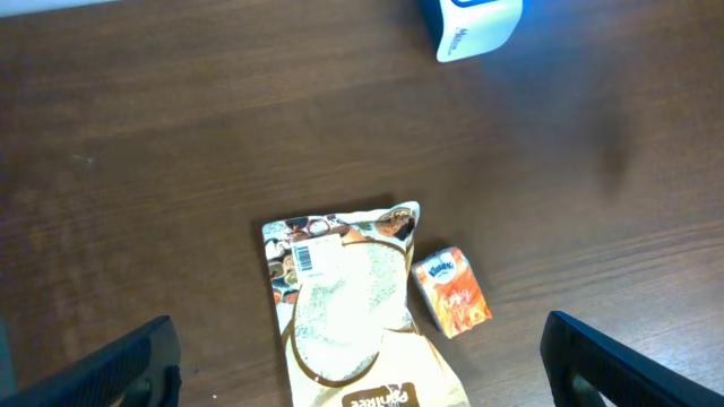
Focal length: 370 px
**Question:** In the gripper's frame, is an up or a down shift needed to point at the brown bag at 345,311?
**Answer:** It's down in the gripper's frame.

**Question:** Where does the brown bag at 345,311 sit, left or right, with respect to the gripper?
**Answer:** Going by the photo, left.

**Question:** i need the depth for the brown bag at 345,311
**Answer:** Maybe 34.7 centimetres.

